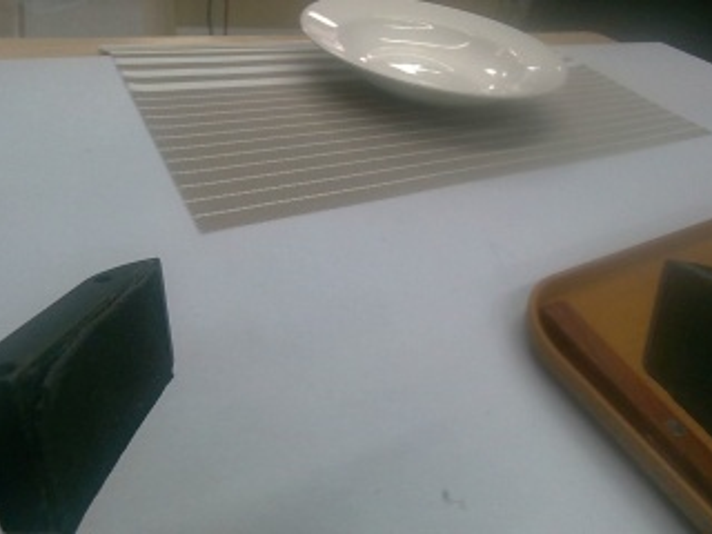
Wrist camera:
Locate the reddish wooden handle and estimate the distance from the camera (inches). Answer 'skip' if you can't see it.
skip
Find the white shallow ceramic bowl and give the pixel. Answer 'skip' if you can't see it.
column 434, row 52
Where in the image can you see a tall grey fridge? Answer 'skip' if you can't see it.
skip
